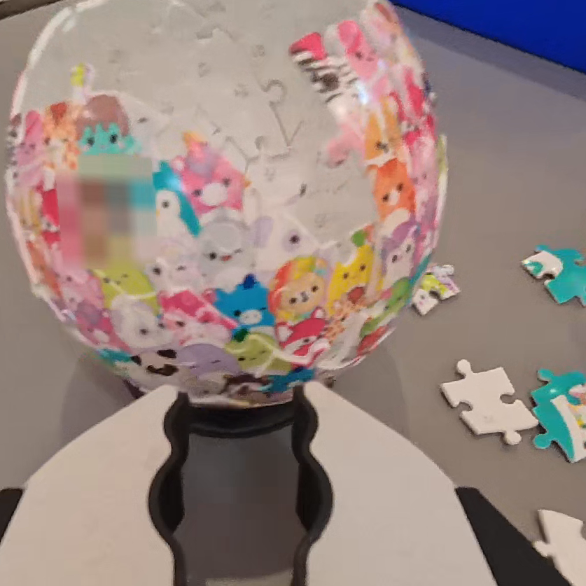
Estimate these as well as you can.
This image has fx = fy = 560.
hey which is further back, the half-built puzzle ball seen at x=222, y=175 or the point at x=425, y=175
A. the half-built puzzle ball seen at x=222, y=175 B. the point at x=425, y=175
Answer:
B
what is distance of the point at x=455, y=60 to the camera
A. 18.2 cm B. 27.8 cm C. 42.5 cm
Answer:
C
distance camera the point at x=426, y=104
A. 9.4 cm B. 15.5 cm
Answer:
B
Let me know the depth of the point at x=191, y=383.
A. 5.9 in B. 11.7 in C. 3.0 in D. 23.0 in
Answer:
A
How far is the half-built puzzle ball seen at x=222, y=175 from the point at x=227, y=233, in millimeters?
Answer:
11 mm
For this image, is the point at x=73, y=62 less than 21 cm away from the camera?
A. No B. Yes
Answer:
B
